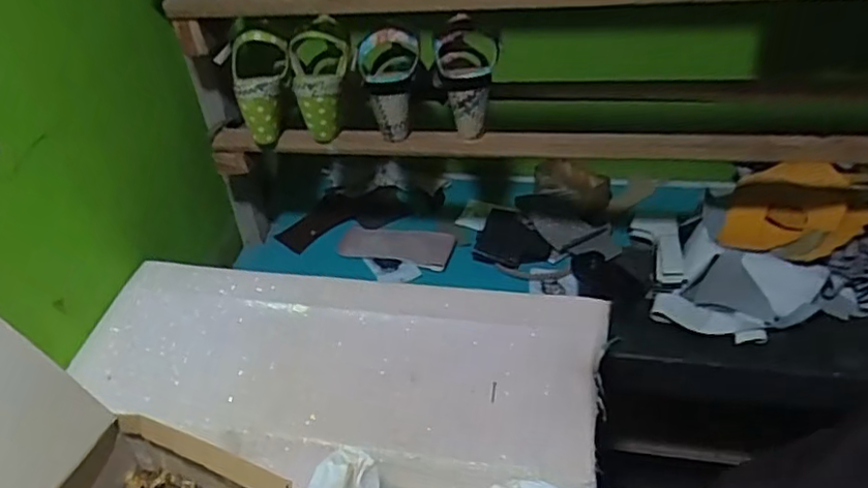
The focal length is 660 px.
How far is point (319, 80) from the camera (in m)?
0.835
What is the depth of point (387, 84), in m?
0.808
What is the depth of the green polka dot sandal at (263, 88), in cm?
87.3
